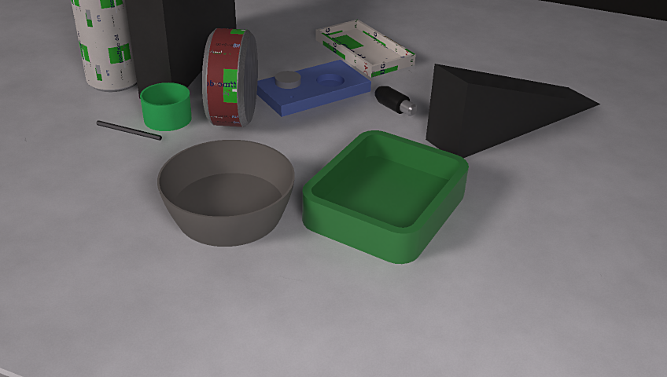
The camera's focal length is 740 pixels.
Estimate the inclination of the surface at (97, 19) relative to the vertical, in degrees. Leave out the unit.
0

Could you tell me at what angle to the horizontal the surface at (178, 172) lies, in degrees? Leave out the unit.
74

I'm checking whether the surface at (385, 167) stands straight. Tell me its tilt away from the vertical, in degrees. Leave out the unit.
90

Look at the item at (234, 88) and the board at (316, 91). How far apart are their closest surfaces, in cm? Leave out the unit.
1.1

